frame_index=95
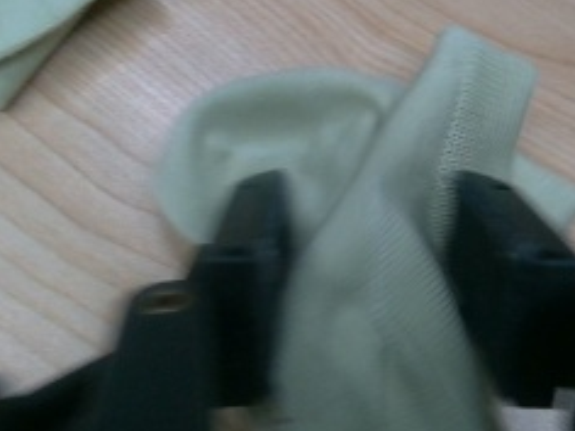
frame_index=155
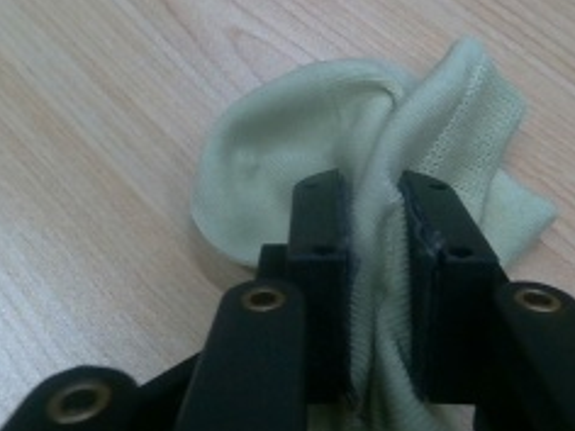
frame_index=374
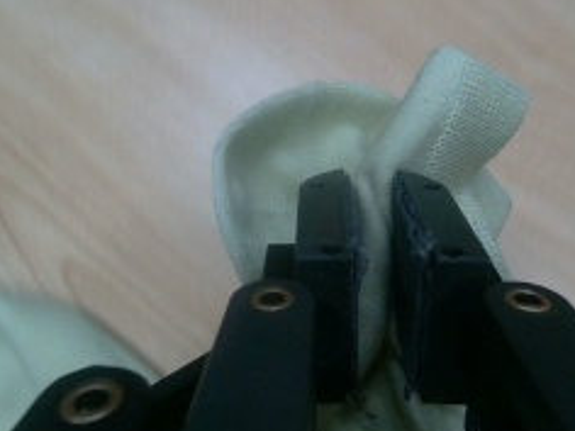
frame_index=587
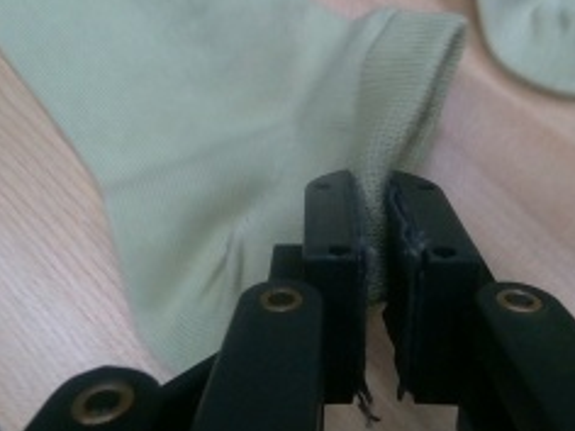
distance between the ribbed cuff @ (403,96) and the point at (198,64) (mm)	60
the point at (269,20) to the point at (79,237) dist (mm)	71
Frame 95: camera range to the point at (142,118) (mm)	125
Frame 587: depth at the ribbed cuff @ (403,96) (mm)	104
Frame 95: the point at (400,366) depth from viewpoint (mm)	84
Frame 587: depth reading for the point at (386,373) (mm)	101
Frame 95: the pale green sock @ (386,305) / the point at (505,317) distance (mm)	20
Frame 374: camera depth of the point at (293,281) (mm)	80
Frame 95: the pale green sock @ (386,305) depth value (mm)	87
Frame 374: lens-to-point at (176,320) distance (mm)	167
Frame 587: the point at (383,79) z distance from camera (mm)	108
